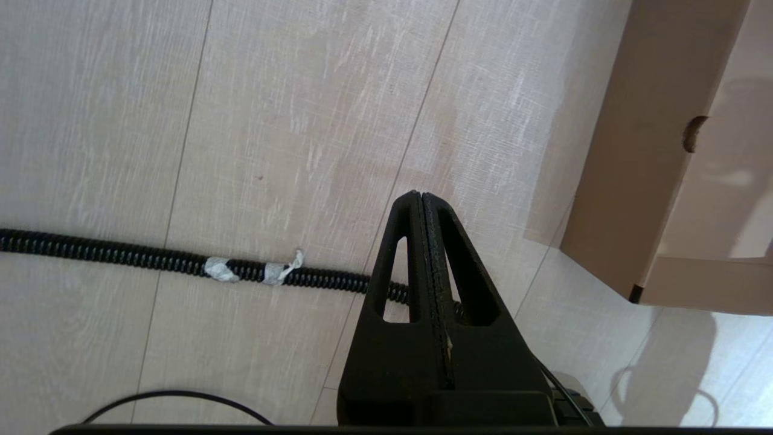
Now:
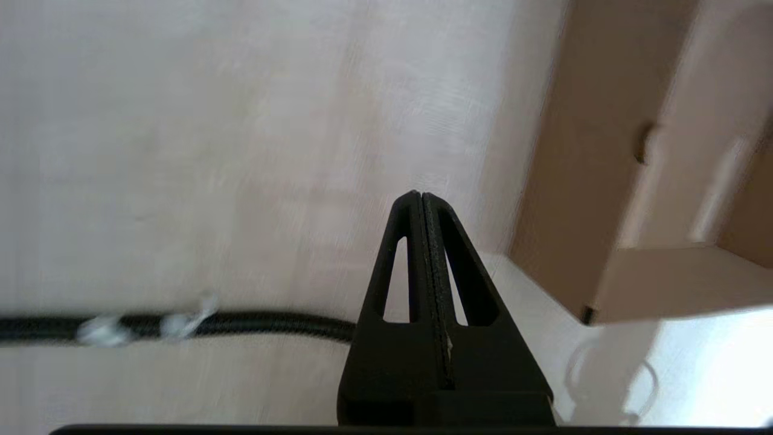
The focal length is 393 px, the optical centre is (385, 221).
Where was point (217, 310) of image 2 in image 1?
[304, 264]
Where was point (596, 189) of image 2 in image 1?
[646, 179]
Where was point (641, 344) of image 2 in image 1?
[698, 362]
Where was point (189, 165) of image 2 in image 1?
[301, 139]
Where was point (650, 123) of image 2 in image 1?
[699, 118]
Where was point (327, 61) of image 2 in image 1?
[417, 62]
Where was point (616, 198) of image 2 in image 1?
[664, 185]
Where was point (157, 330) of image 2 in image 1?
[255, 275]
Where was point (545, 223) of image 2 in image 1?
[598, 214]
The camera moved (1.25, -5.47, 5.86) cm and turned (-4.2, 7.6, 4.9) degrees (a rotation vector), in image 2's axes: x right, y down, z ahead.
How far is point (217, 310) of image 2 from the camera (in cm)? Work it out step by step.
Match in image 1: (304, 264)
Lens distortion: small
Corrected for the turn = (304, 264) rotated by (4.2, -7.6, -4.9) degrees = (251, 245)
Disparity in y = 245 − 310 = -65 px
Pixels from centre = 245 − 221 = 24 px
Depth = (focal length × move down − pixels from centre × move ahead) / disparity = (393 × (-5.47) − 24 × 5.86) / (-65) = (-2149.71 − 140.64) / (-65) = -2290.35 / (-65) = 35.2 cm
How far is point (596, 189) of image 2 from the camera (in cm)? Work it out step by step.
Match in image 1: (646, 179)
Lens distortion: small
Corrected for the turn = (646, 179) rotated by (4.2, -7.6, -4.9) degrees = (574, 135)
Disparity in y = 135 − 189 = -54 px
Pixels from centre = 135 − 221 = -86 px
Depth = (focal length × move down − pixels from centre × move ahead) / disparity = (393 × (-5.47) − (-86) × 5.86) / (-54) = (-2149.71 − (-503.96)) / (-54) = -1645.75 / (-54) = 30.5 cm
